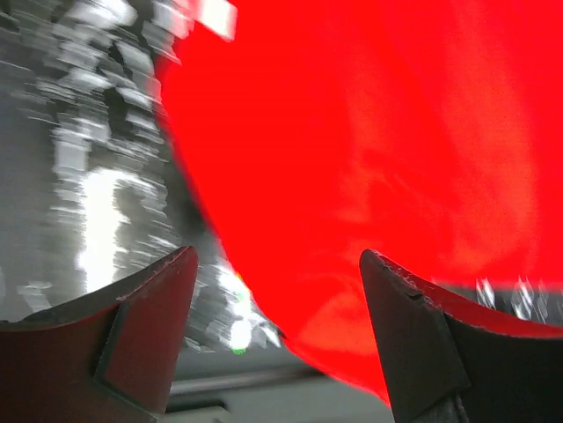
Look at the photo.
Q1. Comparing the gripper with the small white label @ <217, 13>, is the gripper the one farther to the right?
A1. yes

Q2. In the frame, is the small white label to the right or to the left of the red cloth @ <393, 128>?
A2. left

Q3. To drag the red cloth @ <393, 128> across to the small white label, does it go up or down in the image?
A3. up

